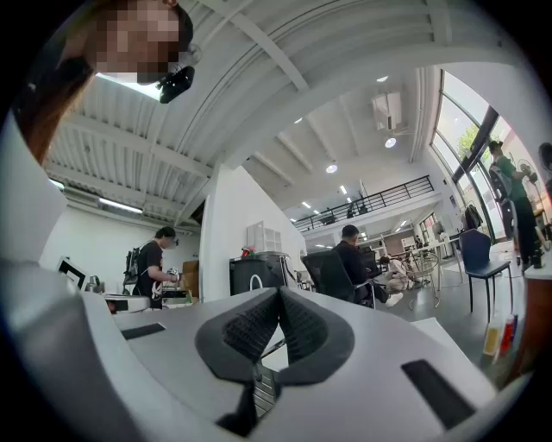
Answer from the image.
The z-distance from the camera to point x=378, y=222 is 5.30 m.
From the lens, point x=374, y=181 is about 5.28 m away.
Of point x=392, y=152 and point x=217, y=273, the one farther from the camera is point x=392, y=152.
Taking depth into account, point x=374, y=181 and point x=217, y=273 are 7.08 m apart.
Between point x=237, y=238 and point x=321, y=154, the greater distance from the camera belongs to point x=321, y=154.
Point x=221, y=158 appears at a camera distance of 1.83 m.
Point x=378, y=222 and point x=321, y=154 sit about 4.36 m from each other.
